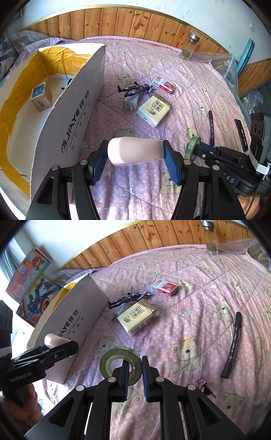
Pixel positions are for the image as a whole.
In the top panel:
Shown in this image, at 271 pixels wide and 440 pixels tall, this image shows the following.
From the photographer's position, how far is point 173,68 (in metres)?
0.400

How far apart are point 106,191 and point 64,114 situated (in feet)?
0.478

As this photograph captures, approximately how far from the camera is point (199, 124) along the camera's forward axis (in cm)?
26.6

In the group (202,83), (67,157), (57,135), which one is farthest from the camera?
(202,83)

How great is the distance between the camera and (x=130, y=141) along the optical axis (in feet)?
0.267

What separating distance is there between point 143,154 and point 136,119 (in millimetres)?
154

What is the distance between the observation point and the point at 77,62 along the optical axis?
0.210 metres

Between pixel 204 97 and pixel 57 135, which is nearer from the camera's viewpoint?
pixel 57 135

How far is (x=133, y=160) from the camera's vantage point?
0.253 ft

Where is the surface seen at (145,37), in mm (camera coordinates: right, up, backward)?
(58, 465, -498)

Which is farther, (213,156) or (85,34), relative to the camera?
(85,34)

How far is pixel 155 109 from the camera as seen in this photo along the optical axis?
0.751 ft

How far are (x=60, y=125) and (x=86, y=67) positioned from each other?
8.7cm

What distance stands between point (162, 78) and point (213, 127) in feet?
0.784

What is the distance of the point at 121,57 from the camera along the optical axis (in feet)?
1.217

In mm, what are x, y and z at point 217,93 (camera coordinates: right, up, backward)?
(414, 107, -400)

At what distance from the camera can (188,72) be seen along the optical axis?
0.421 m
